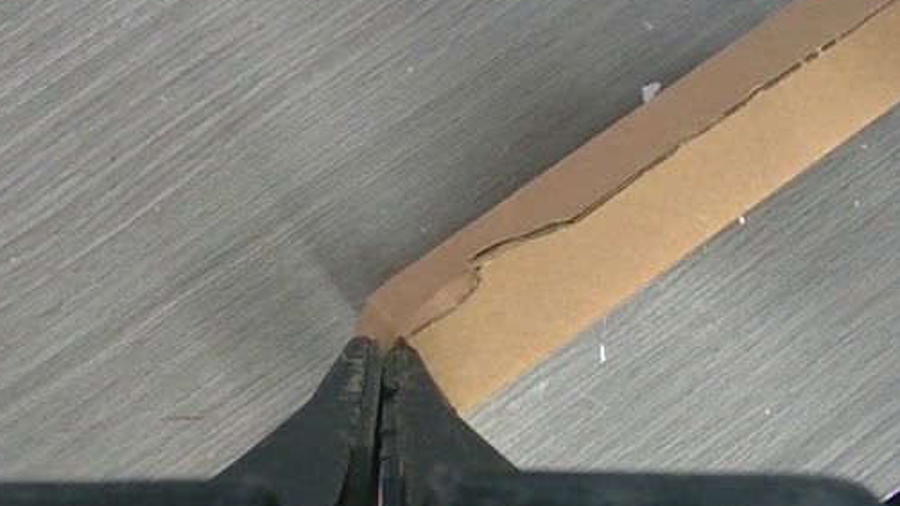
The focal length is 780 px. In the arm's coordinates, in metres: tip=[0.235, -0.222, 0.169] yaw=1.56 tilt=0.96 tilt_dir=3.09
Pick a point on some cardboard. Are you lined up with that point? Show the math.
Cardboard: pixel (615, 214)
Spot straight below the gripper: (359, 343)
Offset right in the image ≈ 0.052 m
Offset up in the image ≈ 0.031 m
Image right, in the arm's axes = (cos(yaw), sin(yaw)) = (cos(1.56), sin(1.56)) = (0.011, 1.000)
Image up, in the arm's axes = (-sin(yaw), cos(yaw)) = (-1.000, 0.011)
Move = offset right × image right + offset up × image up = 0.052 × (0.011, 1.000) + 0.031 × (-1.000, 0.011) = (-0.030, 0.052) m
New position = tip + move = (0.235, -0.222) + (-0.030, 0.052) = (0.205, -0.170) m
Distance to move = √((-0.030)² + 0.052²) = 0.060 m
Lined up (within 0.02 m)? 0.060 ≥ 0.02, so no
